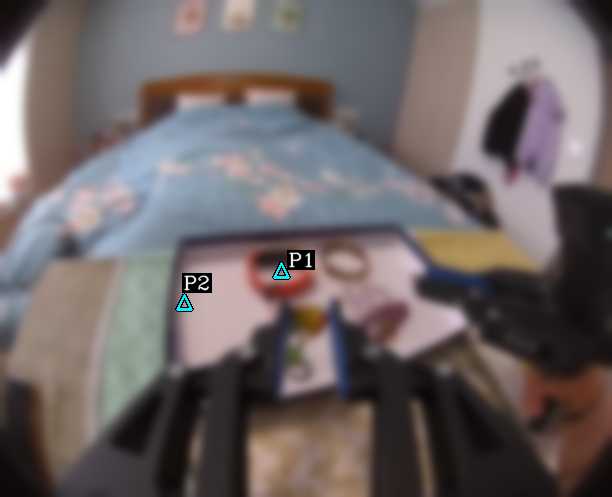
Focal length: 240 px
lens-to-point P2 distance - 0.207 meters
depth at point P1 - 0.266 meters
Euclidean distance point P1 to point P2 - 0.114 meters
